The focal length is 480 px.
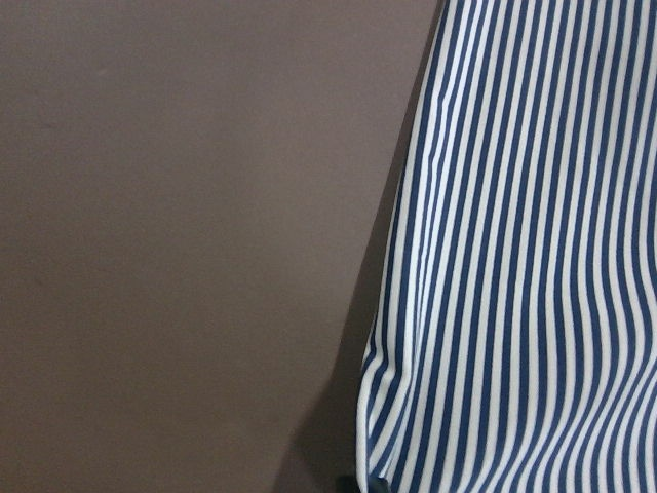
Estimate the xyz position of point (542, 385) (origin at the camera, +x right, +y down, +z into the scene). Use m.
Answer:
(0.084, 0.053, 0.187)

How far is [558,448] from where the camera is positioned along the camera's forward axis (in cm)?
18.3

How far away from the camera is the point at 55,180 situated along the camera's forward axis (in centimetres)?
20.1

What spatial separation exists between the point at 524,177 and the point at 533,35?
0.218 ft

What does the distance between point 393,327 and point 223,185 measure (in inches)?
3.62

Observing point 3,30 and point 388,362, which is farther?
point 3,30

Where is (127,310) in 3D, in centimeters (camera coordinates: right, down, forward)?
(-8.2, 2.5, 19.4)

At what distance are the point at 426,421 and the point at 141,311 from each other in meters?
0.122

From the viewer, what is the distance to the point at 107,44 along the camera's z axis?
0.687 feet

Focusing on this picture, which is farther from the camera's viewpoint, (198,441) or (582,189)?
(582,189)

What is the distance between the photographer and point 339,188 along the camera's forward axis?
0.204 m

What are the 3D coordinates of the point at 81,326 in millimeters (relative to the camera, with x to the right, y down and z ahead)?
(-100, 31, 193)

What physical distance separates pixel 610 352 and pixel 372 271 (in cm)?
9.9

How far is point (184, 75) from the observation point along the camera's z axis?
0.208 m

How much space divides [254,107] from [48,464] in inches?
6.55

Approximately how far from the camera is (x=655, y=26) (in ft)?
0.710

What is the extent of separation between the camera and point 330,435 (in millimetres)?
190

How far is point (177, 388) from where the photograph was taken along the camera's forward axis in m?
0.191

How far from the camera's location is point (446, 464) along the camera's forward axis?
7.15 inches

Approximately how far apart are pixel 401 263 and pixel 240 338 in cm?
7.2

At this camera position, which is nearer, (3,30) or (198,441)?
(198,441)
